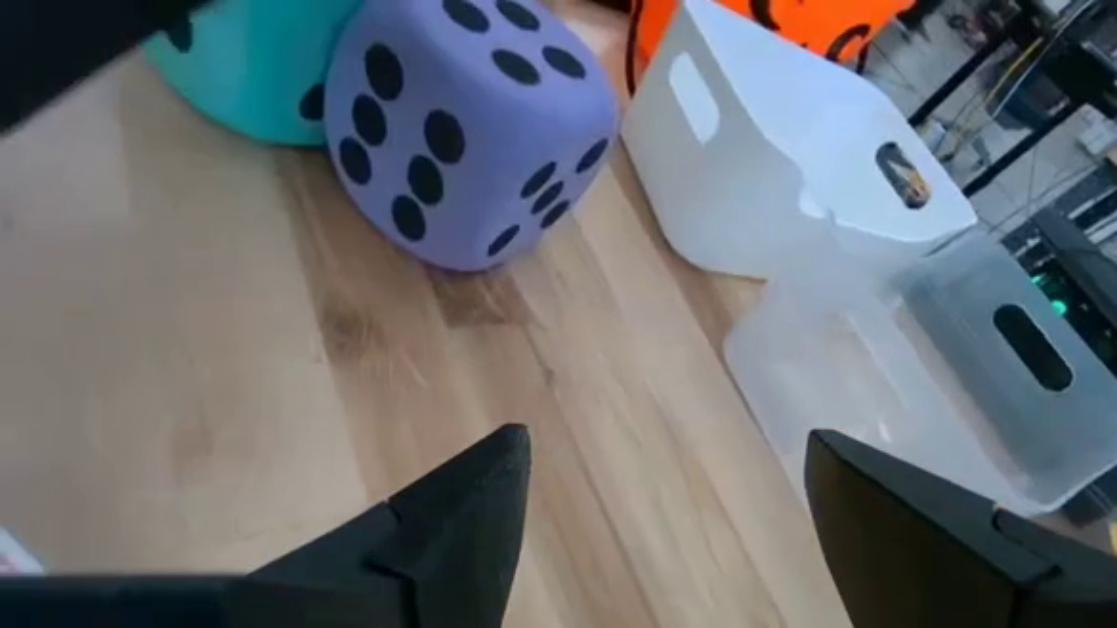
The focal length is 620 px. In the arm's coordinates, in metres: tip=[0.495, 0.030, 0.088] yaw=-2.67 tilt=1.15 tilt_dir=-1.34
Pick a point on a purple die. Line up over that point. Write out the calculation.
Purple die: pixel (468, 130)
Spot straight below the gripper: (479, 618)
Error right in the picture ≈ -0.046 m
Error up in the picture ≈ 0.117 m
Picture right, in the arm's axes = (cos(yaw), sin(yaw)) = (cos(-2.67), sin(-2.67)) = (-0.891, -0.454)
Picture up, in the arm's axes = (-sin(yaw), cos(yaw)) = (0.454, -0.891)
Move = error right × picture right + error up × picture up = -0.046 × (-0.891, -0.454) + 0.117 × (0.454, -0.891) = (0.094, -0.083) m
New position = tip + move = (0.495, 0.030) + (0.094, -0.083) = (0.589, -0.053) m
Distance to move = √(0.094² + (-0.083)²) = 0.125 m
Lined up before moving (within 0.02 m)? 0.125 ≥ 0.02, so no
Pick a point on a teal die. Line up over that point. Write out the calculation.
Teal die: pixel (251, 77)
Spot straight below the gripper: (479, 618)
Error right in the picture ≈ -0.115 m
Error up in the picture ≈ 0.144 m
Picture right, in the arm's axes = (cos(yaw), sin(yaw)) = (cos(-2.67), sin(-2.67)) = (-0.891, -0.454)
Picture up, in the arm's axes = (-sin(yaw), cos(yaw)) = (0.454, -0.891)
Move = error right × picture right + error up × picture up = -0.115 × (-0.891, -0.454) + 0.144 × (0.454, -0.891) = (0.168, -0.076) m
New position = tip + move = (0.495, 0.030) + (0.168, -0.076) = (0.663, -0.046) m
Distance to move = √(0.168² + (-0.076)²) = 0.184 m
Lined up before moving (within 0.02 m)? 0.184 ≥ 0.02, so no
